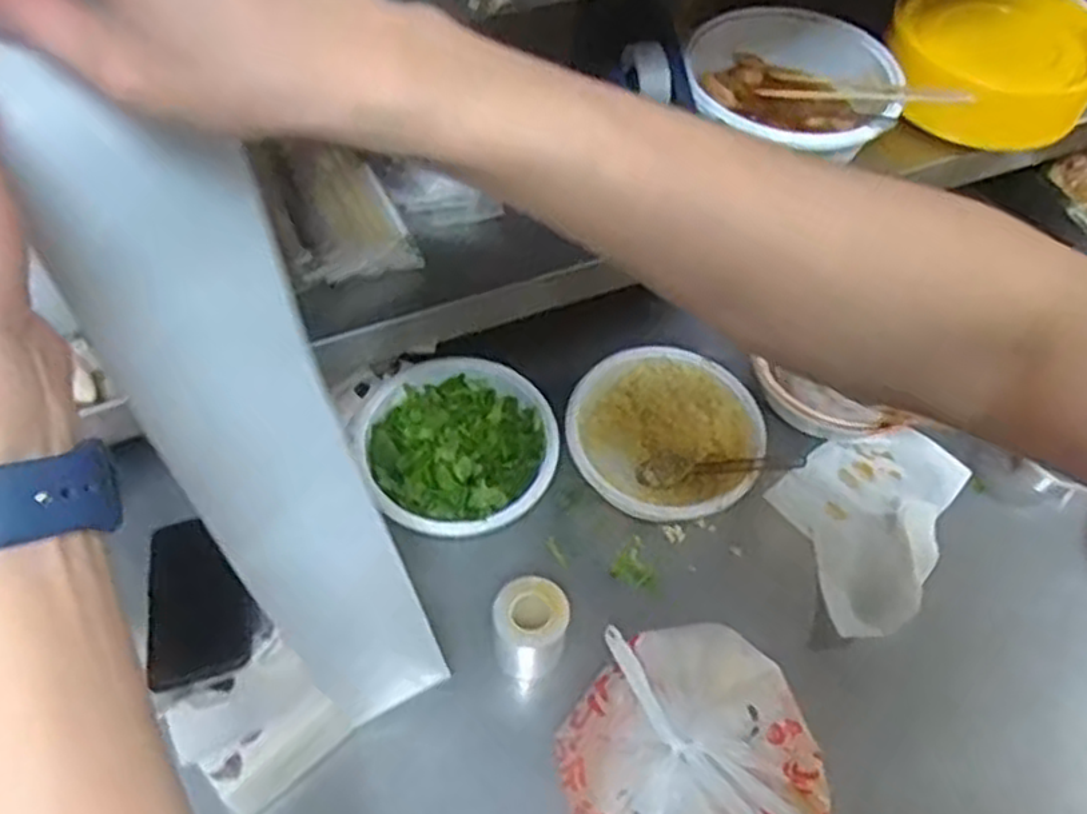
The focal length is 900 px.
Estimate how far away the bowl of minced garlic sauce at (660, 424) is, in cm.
79.2
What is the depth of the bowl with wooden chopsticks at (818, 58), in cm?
69.8
